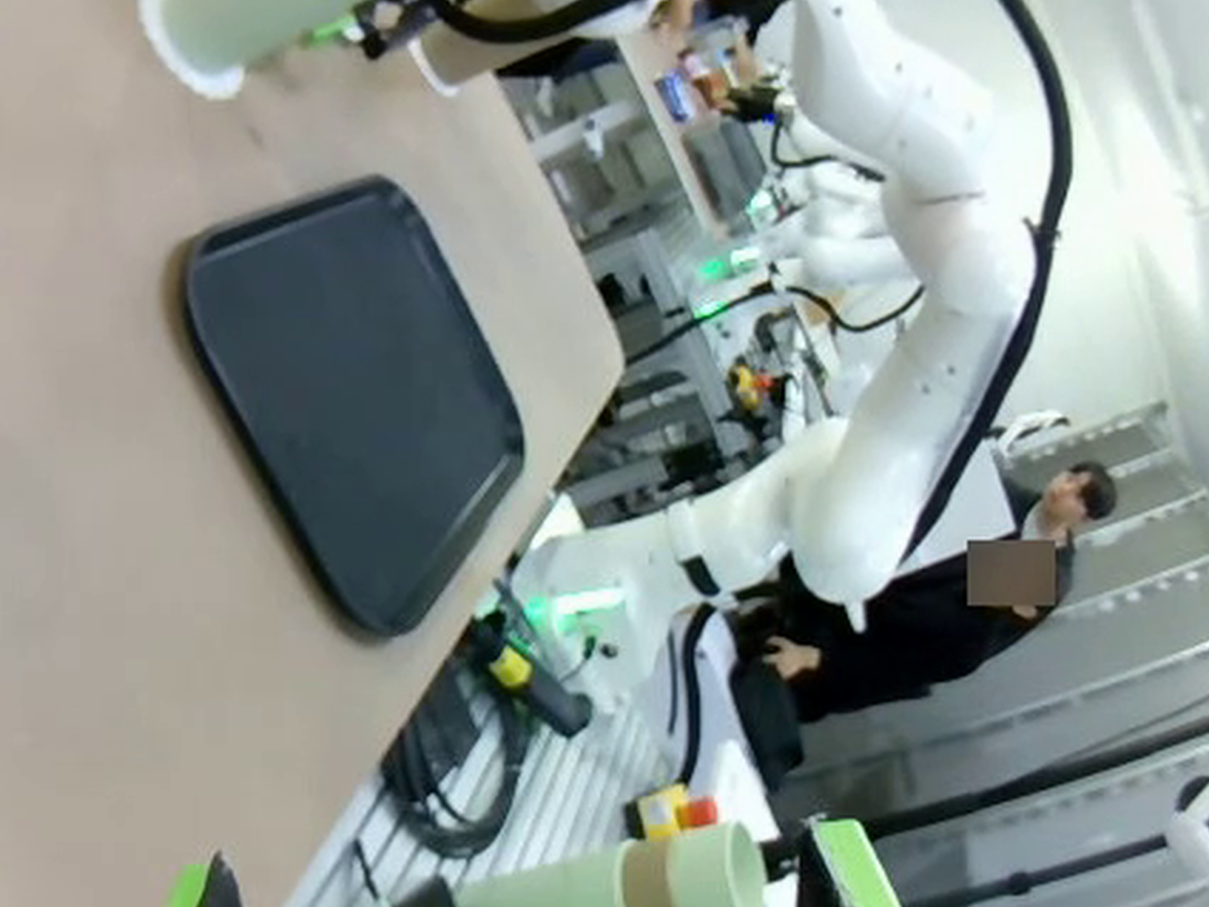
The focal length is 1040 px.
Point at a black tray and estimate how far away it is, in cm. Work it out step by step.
Location: (357, 376)
Endpoints: (273, 210), (455, 574)
Span in pixels = √((455 − 273)² + (574 − 210)²) = 407 px
True span ≈ 26.7 cm
Depth = focal length × true span ÷ span in pixels = 1040 × 26.7 ÷ 407 = 68.2 cm
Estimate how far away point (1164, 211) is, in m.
4.011
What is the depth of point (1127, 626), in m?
3.778
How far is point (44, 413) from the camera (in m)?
0.435
